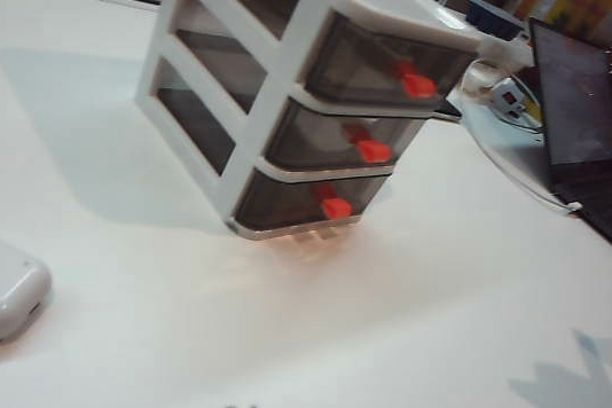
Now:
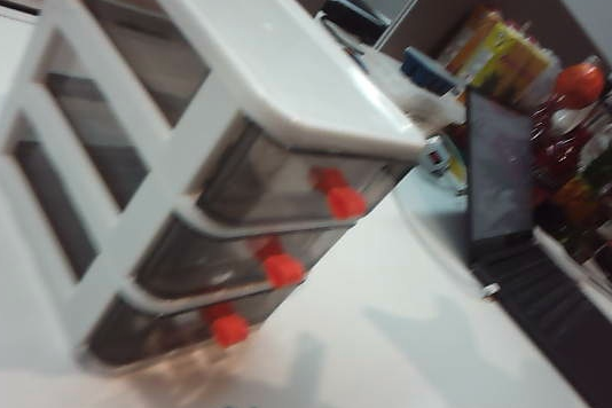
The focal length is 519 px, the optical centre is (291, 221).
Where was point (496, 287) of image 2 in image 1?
[579, 204]
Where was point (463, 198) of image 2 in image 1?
[541, 135]
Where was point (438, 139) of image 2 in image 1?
[510, 80]
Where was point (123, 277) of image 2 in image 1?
[257, 156]
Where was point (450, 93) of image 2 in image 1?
[519, 37]
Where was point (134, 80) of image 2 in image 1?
[251, 12]
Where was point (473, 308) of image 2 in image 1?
[556, 221]
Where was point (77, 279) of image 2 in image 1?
[219, 173]
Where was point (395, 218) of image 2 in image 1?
[474, 148]
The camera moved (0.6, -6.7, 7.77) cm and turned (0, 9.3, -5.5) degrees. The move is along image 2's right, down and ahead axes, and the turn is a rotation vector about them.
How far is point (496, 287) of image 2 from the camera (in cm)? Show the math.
Match in image 1: (579, 204)
Lens distortion: small
With the camera's turn undone = (579, 204) rotated by (0, -9.3, 5.5) degrees = (477, 227)
Disparity in y = 227 − 287 = -60 px
Pixels from centre = 227 − 221 = 6 px
Depth = (focal length × move down − pixels from centre × move ahead) / disparity = (519 × (-6.7) − 6 × 7.77) / (-60) = (-3477.3 − 46.62) / (-60) = -3523.92 / (-60) = 58.7 cm
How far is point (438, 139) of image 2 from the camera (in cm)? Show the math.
Match in image 1: (510, 80)
Lens distortion: small
With the camera's turn undone = (510, 80) rotated by (0, -9.3, 5.5) degrees = (428, 104)
Disparity in y = 104 − 139 = -35 px
Pixels from centre = 104 − 221 = -117 px
Depth = (focal length × move down − pixels from centre × move ahead) / disparity = (519 × (-6.7) − (-117) × 7.77) / (-35) = (-3477.3 − (-909.09)) / (-35) = -2568.21 / (-35) = 73.4 cm
